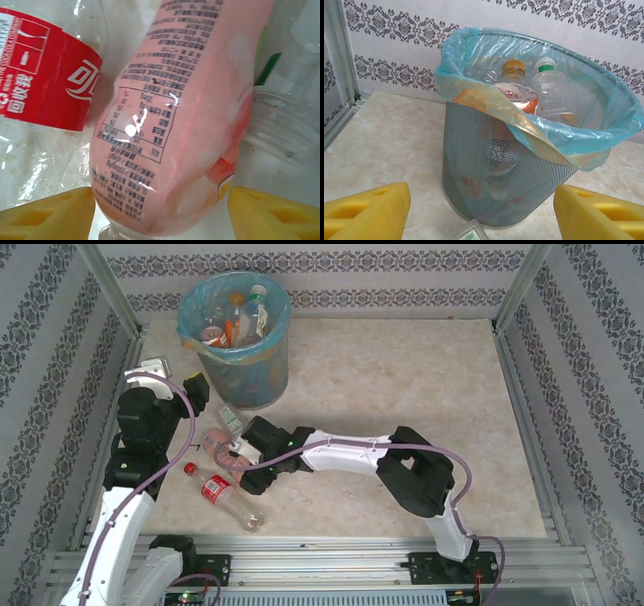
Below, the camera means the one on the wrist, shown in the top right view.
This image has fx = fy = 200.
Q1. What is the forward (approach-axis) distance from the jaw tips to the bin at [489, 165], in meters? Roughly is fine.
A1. 0.12 meters

